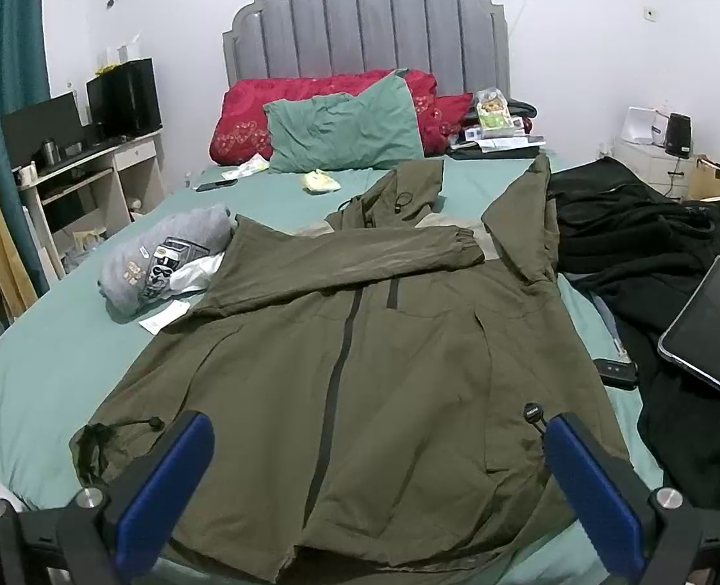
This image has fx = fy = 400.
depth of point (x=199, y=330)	48.4 cm
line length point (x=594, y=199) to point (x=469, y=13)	178.4 cm
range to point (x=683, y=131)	164.1 cm
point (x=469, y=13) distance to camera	170.5 cm
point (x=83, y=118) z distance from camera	188.7 cm
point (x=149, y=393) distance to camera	37.2 cm
